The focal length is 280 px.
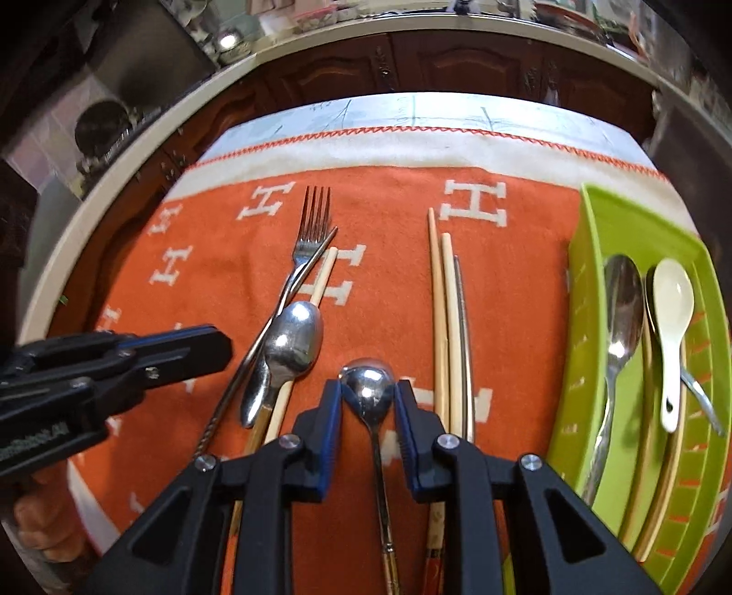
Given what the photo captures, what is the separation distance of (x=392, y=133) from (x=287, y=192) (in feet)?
0.383

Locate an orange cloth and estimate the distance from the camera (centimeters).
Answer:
[389,215], 18.1 centimeters

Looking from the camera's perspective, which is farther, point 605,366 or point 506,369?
point 506,369

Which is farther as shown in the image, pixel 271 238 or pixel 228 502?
pixel 271 238

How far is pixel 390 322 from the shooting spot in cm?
14.7

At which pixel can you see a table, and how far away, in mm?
[375,110], 276 mm

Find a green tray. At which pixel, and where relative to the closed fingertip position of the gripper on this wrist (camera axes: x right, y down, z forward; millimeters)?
(590,293), offset (98, -46, -35)

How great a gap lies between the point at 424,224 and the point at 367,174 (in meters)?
0.074

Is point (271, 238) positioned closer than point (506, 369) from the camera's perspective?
No

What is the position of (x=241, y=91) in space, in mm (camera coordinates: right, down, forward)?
(-307, -547, 467)

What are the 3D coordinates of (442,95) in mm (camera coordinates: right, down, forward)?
(99, -289, 274)

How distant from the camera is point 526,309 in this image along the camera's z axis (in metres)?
0.133

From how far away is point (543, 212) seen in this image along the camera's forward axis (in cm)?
15.7

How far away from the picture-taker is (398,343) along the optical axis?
0.142 meters

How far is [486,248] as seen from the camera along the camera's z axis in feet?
0.507

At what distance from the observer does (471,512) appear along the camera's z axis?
0.164 feet

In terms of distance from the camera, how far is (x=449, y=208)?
0.569ft

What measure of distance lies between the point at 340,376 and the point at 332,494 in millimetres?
60

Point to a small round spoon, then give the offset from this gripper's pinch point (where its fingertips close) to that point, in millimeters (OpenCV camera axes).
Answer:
[368,389], offset (0, -3, -4)

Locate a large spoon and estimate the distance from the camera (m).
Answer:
(293, 339), 0.142 m

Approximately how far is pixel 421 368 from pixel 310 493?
83 millimetres

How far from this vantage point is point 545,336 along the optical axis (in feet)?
0.411

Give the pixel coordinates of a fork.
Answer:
[311, 229]
